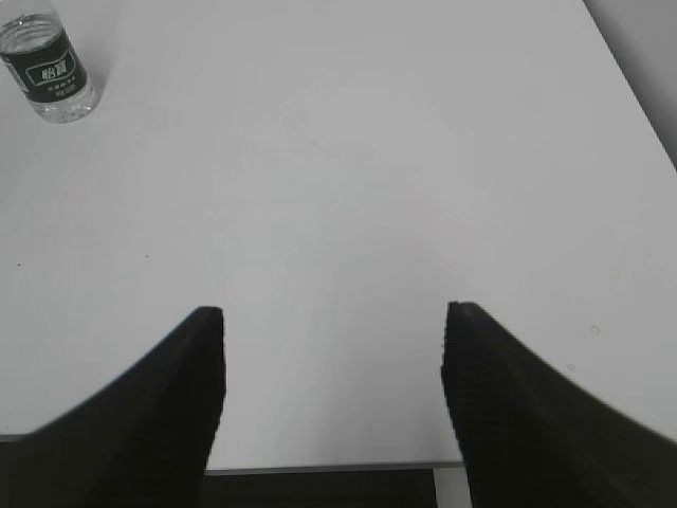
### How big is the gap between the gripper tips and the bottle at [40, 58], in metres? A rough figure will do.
Approximately 0.42 metres

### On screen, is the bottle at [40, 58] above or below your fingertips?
Above

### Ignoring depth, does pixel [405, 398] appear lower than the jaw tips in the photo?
Yes

